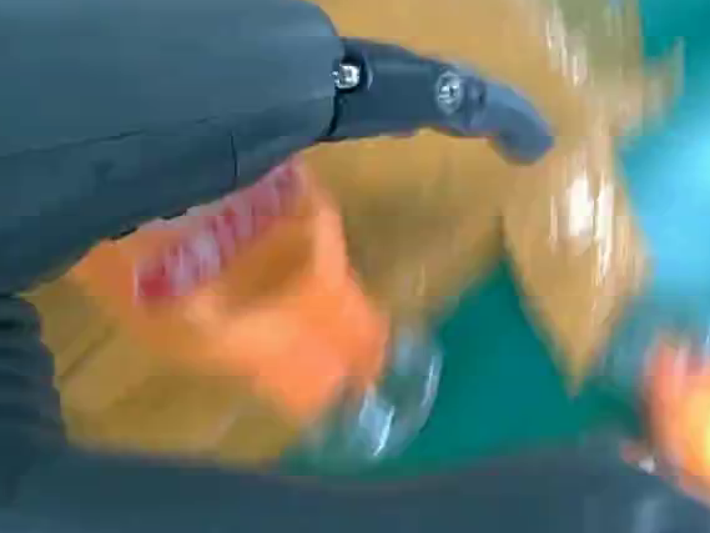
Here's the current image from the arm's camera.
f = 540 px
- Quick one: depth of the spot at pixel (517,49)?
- About 29.7 centimeters.
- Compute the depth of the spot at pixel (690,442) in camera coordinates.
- Somewhere near 27.5 centimeters.
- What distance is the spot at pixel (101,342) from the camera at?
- The depth is 18.8 centimeters.
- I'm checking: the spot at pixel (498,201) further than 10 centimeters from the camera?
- yes
